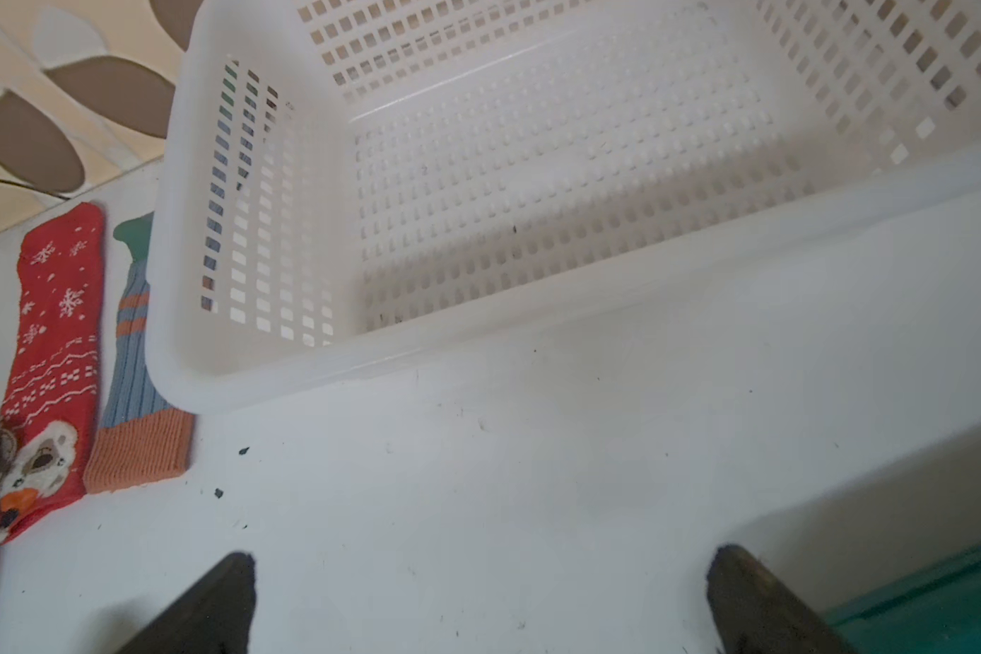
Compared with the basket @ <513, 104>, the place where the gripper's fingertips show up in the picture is lower.
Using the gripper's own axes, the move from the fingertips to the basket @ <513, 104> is 3.1 centimetres right, 6.2 centimetres up and 29.5 centimetres forward.
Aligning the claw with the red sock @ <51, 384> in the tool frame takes 30.0 centimetres left and 10.7 centimetres down.
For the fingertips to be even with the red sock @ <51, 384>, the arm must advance 21.9 centimetres.
